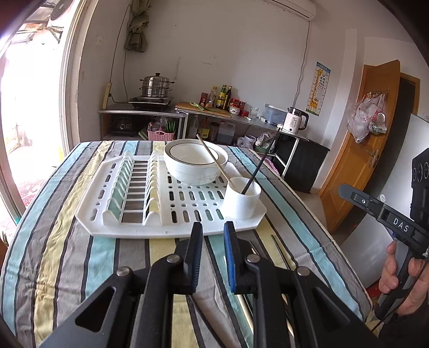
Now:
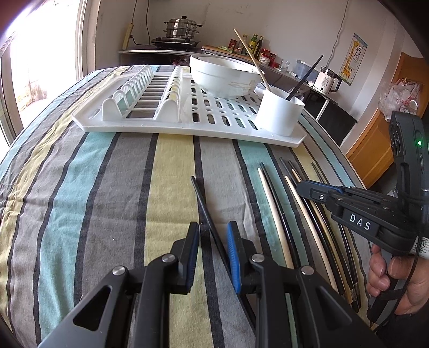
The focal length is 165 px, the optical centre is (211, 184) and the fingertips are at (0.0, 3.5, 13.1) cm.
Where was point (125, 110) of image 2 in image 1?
[118, 214]
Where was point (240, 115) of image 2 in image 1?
[209, 206]
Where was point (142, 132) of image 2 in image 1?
[137, 238]
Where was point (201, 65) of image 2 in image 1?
[173, 164]
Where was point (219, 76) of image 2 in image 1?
[189, 173]
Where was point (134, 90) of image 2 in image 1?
[121, 189]
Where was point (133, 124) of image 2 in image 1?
[128, 231]
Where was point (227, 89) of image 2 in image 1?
[197, 182]
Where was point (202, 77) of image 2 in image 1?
[176, 173]
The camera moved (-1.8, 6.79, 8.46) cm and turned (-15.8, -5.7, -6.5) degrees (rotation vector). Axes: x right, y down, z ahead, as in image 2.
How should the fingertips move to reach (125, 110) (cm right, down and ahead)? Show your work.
Match in image 1: (118, 214)
Lens distortion: too large to triangulate
Depth by eye ~ 19.7 cm
Right of the camera ~ -12.5 cm
Down from the camera ~ -10.7 cm
From the fingertips = (right, down, depth) - fingertips = (-12.5, -10.7, 19.7) - (0.0, 3.5, 13.1) = (-12.5, -14.2, 6.6) cm
Between the fingers? no
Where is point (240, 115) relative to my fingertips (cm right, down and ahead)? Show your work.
Match in image 1: (209, 206)
Lens distortion: too large to triangulate
Depth by eye ~ 26.0 cm
Right of the camera ~ 4.9 cm
Down from the camera ~ -11.6 cm
From the fingertips = (right, down, depth) - fingertips = (4.9, -11.6, 26.0) - (0.0, 3.5, 13.1) = (4.9, -15.1, 12.9) cm
Between the fingers? no
